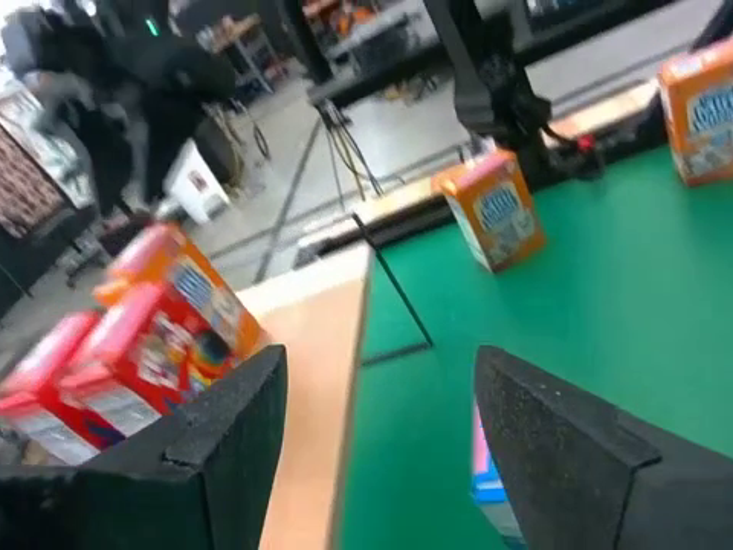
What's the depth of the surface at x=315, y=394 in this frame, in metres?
0.339 m
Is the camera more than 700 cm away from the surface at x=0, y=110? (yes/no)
no
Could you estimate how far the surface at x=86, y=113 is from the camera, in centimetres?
37.4 cm
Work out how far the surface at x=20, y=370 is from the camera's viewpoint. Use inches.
11.3 in
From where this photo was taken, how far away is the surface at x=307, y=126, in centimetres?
481.1 cm
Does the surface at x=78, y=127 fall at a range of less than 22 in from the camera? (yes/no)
yes
